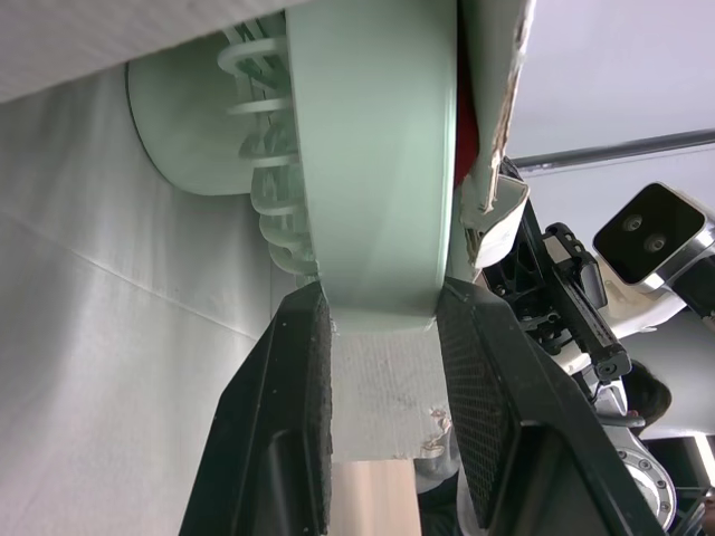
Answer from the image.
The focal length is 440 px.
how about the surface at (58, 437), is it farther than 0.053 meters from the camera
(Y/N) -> Y
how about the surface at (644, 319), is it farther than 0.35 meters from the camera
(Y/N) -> N
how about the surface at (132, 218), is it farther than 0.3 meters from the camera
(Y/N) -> N
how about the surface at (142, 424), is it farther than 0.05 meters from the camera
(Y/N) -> Y
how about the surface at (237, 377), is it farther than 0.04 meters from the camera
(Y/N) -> Y
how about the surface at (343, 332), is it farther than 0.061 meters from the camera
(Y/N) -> Y
